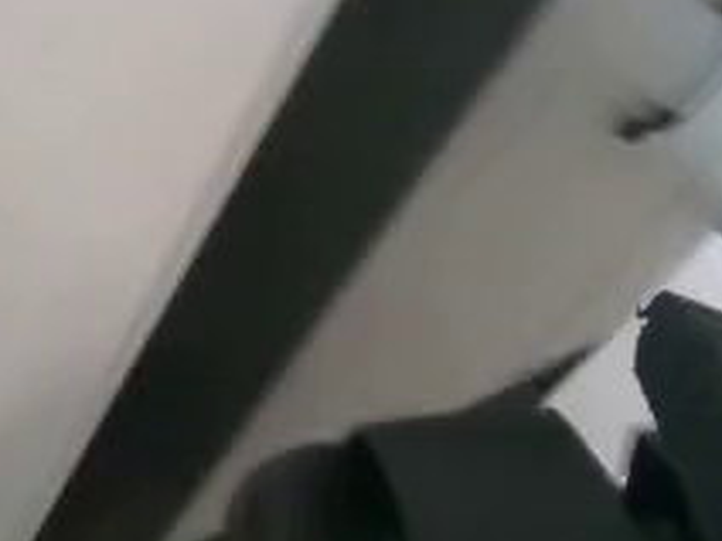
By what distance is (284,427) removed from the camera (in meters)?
0.873

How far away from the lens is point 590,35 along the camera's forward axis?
2.143 feet

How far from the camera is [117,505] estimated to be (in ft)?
3.041

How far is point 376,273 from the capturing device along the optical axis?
28.94 inches

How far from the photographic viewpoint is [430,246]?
0.760m

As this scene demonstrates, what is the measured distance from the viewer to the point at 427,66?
1.998 ft
